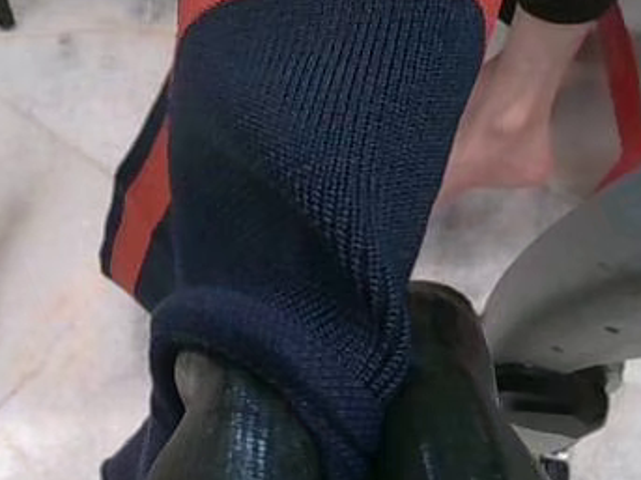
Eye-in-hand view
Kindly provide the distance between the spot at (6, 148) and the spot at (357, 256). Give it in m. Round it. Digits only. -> 0.90
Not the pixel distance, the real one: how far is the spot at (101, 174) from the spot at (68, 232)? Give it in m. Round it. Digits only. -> 0.08
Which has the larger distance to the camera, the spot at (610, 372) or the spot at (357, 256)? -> spot at (610, 372)
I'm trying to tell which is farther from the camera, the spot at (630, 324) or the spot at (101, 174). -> spot at (101, 174)
